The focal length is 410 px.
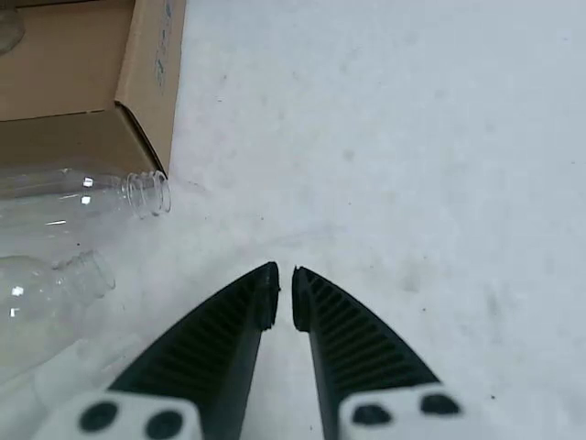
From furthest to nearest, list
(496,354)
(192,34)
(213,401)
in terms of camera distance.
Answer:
(192,34), (496,354), (213,401)

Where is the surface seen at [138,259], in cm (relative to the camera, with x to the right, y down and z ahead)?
(-8.1, 2.0, 20.8)

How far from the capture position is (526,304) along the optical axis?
19.7 centimetres

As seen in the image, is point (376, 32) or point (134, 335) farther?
point (376, 32)

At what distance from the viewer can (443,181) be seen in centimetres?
23.3

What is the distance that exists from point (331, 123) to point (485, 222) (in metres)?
0.106

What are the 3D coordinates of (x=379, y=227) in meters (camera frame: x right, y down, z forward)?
(0.042, 0.004, 0.217)

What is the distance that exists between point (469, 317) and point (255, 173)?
134 mm

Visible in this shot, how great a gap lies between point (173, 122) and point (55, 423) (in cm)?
20.5

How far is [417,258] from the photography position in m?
0.208

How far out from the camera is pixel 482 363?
0.183 m

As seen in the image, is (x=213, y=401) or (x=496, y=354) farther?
(x=496, y=354)

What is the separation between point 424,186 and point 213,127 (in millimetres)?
129

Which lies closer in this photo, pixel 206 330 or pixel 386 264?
pixel 206 330

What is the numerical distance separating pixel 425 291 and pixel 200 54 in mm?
213

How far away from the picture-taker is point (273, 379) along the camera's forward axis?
18.2cm

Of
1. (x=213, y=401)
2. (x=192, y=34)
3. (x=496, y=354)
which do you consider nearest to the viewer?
(x=213, y=401)

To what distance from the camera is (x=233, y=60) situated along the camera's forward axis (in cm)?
28.2

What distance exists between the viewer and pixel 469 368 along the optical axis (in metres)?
0.181

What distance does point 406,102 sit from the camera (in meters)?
0.270

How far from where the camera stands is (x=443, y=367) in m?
0.182

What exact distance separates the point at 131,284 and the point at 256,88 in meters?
0.145

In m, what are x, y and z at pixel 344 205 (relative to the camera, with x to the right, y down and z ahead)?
(0.024, -0.008, 0.224)
